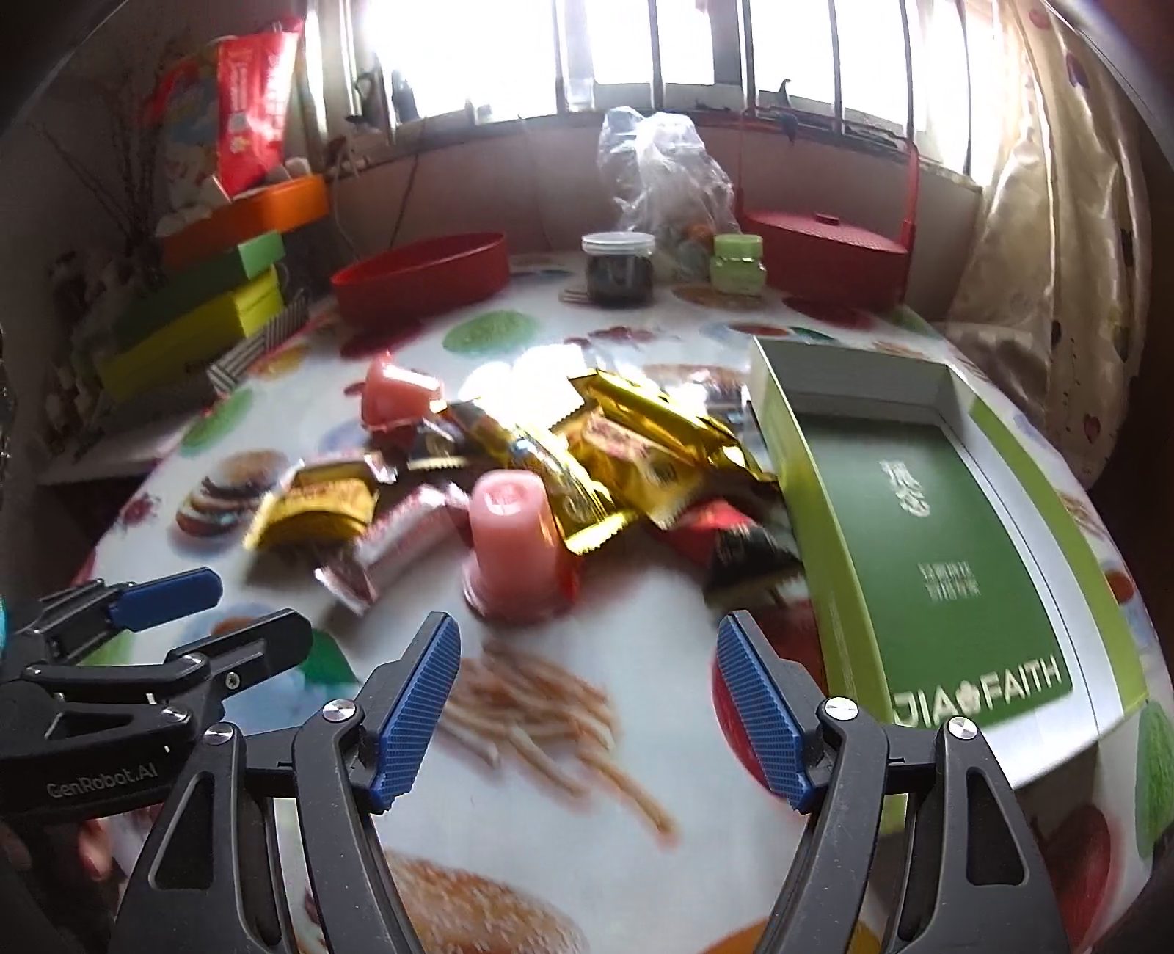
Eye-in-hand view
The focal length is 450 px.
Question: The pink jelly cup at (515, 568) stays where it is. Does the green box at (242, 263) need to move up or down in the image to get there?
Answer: down

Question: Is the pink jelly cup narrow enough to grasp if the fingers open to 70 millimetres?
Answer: Yes

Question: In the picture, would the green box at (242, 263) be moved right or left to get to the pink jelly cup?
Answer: right

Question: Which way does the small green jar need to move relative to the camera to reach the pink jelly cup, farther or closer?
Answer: closer

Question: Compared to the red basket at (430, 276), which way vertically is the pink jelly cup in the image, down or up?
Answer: down

